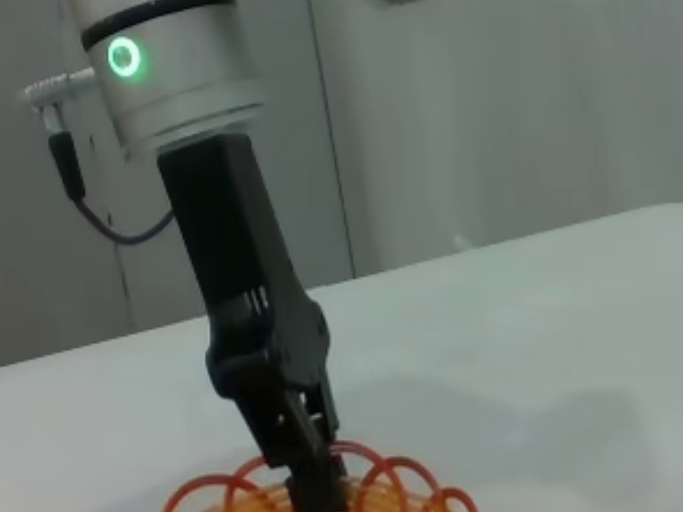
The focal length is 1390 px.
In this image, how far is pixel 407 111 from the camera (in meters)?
1.72

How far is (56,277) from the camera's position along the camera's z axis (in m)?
1.98

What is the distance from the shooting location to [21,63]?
186.7 centimetres

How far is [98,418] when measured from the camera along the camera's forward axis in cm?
74.0

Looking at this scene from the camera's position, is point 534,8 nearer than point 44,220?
Yes

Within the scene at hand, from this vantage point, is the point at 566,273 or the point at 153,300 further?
the point at 153,300

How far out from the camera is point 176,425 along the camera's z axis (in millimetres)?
719

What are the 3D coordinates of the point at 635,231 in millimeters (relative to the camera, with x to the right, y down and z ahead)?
(191, -16, 898)

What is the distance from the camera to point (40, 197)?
1.93m

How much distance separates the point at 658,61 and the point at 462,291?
0.34 m

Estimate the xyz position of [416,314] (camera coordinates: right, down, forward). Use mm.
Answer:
(44, 34, 811)

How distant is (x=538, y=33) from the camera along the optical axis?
128.8cm

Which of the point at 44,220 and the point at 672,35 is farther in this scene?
the point at 44,220

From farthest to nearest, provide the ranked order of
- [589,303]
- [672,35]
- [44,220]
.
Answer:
1. [44,220]
2. [672,35]
3. [589,303]

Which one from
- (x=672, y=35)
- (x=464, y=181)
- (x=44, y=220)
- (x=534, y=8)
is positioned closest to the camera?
(x=672, y=35)

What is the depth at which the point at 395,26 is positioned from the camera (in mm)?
1685

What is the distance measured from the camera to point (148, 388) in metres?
0.77

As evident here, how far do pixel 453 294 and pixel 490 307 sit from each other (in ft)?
0.11

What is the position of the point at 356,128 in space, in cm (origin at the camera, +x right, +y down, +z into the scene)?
(2.1, -17.9, 194.8)

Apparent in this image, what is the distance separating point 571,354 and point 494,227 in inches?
30.86

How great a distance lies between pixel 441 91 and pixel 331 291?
75.5 cm

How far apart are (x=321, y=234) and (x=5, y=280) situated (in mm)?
472

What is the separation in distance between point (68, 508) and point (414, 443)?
6.40 inches
